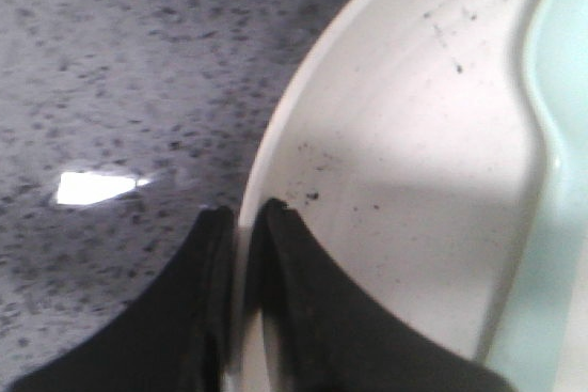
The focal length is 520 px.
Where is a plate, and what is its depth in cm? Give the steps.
Pixel: (401, 143)
Edges: (310, 51), (537, 129)
Span in pixels = √((537 - 310)² + (129 - 51)²) = 240 px
Actual span ≈ 6.3 cm
Depth = focal length · actual span / span in pixels = 520 · 6.3 / 240 = 13.7 cm
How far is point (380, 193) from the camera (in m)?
0.137
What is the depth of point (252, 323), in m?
0.120
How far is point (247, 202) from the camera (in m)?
0.128
